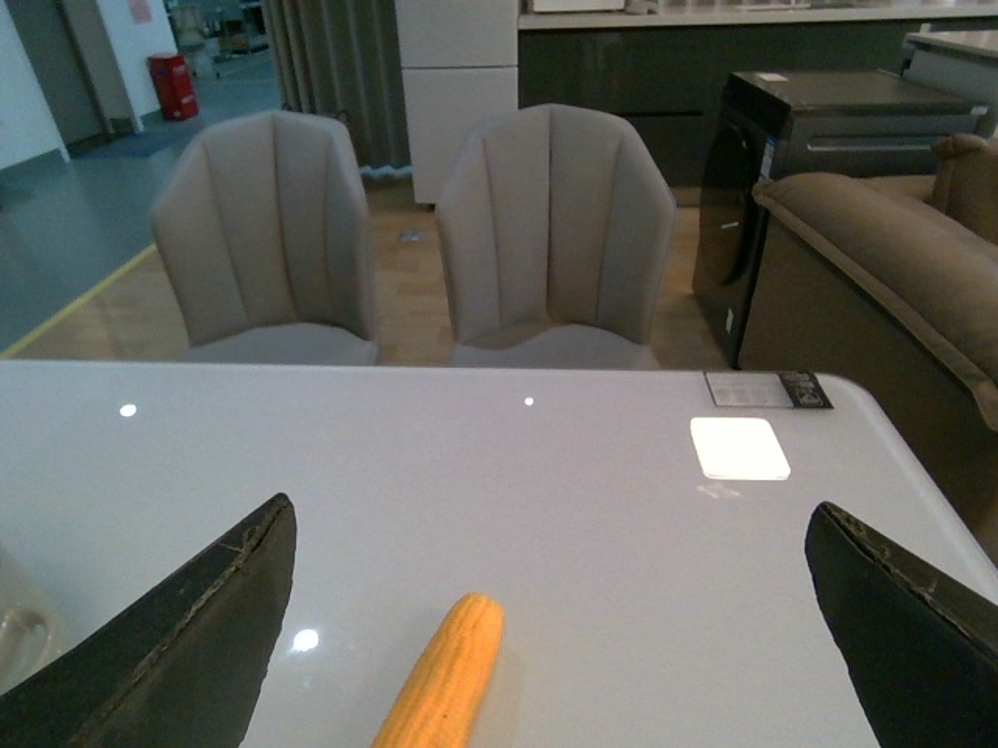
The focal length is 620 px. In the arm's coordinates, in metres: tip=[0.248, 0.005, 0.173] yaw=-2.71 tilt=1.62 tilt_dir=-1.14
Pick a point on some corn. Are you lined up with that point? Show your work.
Corn: pixel (440, 675)
Going straight down, the gripper lands: below the picture
Gap right in the picture ≈ -0.053 m
Gap up in the picture ≈ 0.179 m
Picture right, in the arm's axes = (cos(yaw), sin(yaw)) = (cos(-2.71), sin(-2.71)) = (-0.908, -0.418)
Picture up, in the arm's axes = (-sin(yaw), cos(yaw)) = (0.418, -0.908)
Move = gap right × picture right + gap up × picture up = -0.053 × (-0.908, -0.418) + 0.179 × (0.418, -0.908) = (0.123, -0.140) m
Target = tip + move = (0.248, 0.005) + (0.123, -0.140) = (0.371, -0.135) m
Distance to move = √(0.123² + (-0.140)²) = 0.186 m
Lined up (within 0.02 m)? 0.186 ≥ 0.02, so no
